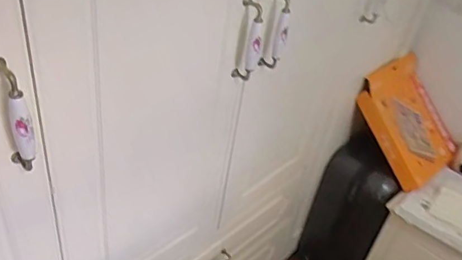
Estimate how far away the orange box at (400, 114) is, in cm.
135.4
